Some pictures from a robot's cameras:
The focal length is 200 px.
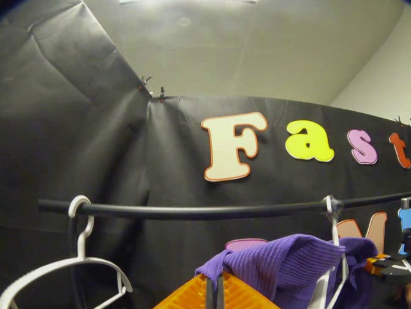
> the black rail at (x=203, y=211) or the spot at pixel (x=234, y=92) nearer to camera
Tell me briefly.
The black rail at (x=203, y=211), I think.
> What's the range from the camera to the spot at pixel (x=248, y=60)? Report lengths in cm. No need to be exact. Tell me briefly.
176 cm or so.
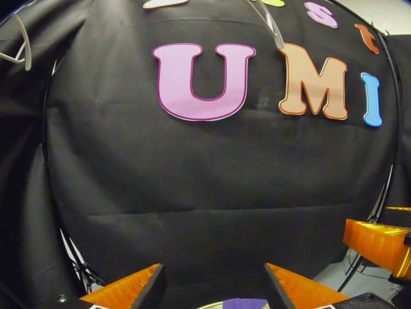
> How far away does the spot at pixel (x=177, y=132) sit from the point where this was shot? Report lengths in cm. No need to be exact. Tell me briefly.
Maybe 50 cm.
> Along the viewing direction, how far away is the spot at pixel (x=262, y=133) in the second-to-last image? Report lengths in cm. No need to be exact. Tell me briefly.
Its depth is about 78 cm.
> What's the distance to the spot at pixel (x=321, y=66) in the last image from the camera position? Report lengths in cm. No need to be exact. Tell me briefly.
Approximately 51 cm.
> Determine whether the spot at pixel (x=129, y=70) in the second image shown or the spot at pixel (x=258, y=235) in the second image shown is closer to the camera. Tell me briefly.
It's the spot at pixel (x=129, y=70) in the second image shown.
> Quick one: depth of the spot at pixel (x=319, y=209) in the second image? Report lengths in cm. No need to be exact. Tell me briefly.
Around 54 cm.
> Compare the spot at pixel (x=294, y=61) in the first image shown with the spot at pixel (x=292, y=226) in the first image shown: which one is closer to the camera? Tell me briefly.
The spot at pixel (x=292, y=226) in the first image shown is closer to the camera.
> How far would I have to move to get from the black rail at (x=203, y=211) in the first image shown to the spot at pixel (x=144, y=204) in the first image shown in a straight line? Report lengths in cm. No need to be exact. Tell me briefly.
41 cm
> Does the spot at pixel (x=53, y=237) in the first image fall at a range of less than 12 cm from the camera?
no
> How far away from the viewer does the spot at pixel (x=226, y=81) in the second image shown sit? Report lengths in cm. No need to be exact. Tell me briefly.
Somewhere near 50 cm.
